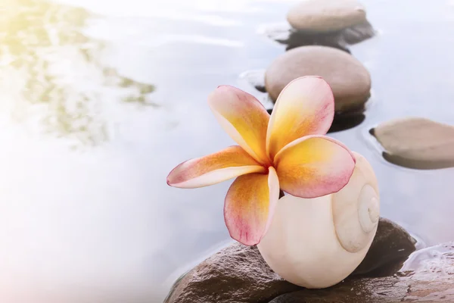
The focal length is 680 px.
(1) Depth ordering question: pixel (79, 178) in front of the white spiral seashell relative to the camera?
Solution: no
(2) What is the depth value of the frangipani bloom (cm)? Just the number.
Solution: 25.7
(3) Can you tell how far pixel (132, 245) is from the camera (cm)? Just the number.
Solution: 33.8
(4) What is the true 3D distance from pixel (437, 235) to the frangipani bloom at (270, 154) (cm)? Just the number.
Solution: 11.7
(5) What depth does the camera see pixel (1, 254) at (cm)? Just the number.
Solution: 33.3
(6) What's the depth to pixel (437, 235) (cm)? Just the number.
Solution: 32.8
